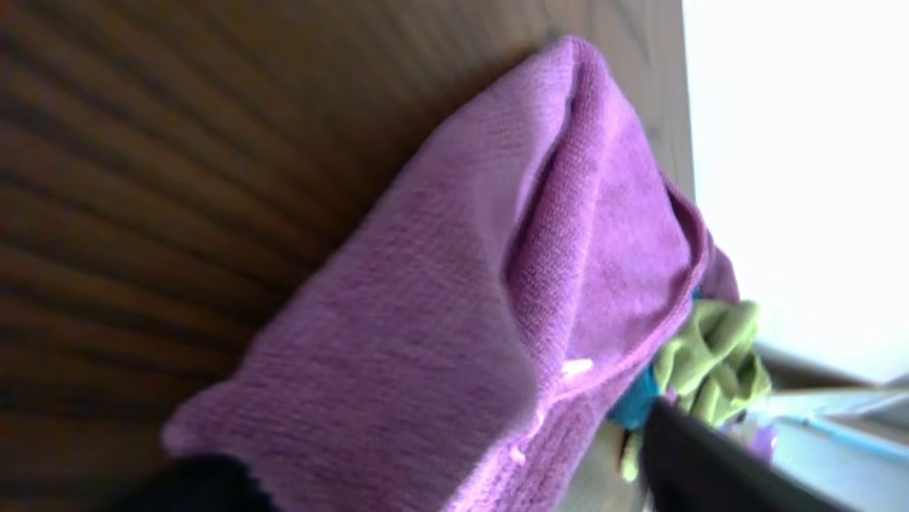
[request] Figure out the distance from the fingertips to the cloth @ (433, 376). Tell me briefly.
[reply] approx 1.5 cm
